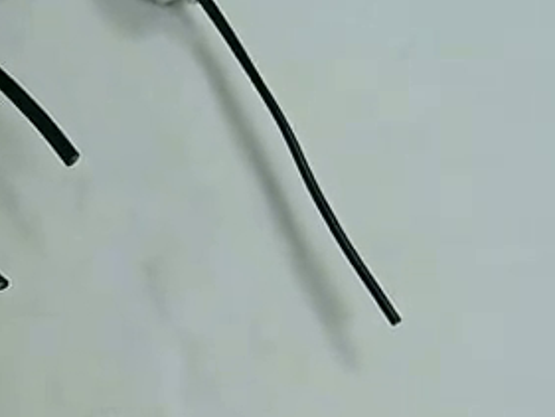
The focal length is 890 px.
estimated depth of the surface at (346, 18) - 344 millimeters
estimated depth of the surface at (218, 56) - 323 millimeters
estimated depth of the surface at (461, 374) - 306 millimeters
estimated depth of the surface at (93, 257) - 284 millimeters
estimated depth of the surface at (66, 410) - 264 millimeters
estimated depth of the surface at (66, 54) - 308 millimeters
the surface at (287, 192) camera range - 312 millimeters
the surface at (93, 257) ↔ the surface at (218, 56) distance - 88 millimeters
